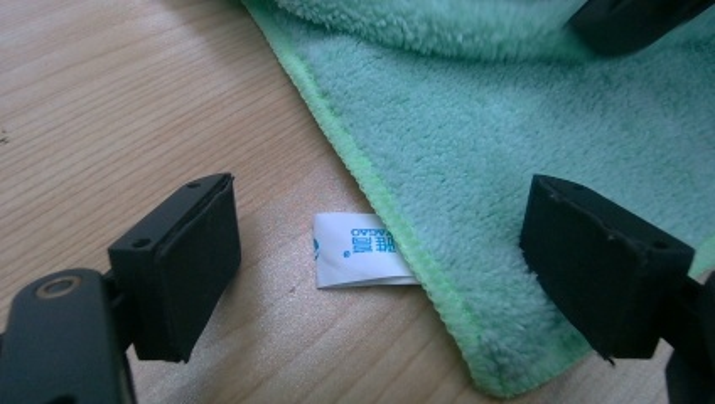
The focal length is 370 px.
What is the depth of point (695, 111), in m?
0.12
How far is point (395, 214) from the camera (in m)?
0.10
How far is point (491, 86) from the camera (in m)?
0.12
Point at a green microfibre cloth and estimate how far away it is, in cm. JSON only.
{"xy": [446, 127], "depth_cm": 10.9}
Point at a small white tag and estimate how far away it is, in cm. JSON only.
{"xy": [358, 258], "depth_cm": 9.4}
